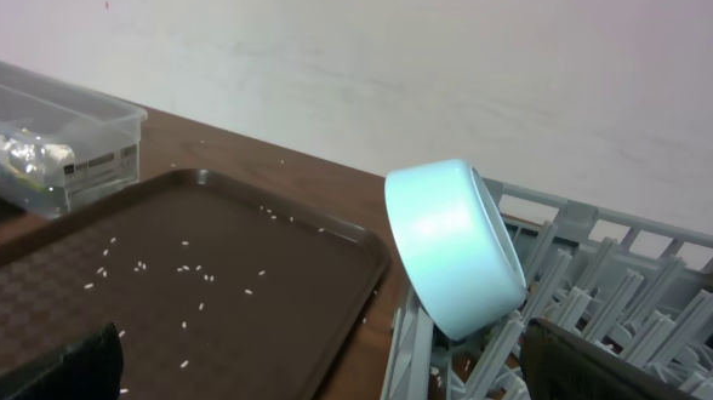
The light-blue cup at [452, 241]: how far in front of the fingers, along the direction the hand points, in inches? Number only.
4.1
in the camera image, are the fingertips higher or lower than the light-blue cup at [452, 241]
Lower
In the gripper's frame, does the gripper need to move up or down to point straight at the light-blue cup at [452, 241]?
down
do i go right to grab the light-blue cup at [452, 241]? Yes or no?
Yes
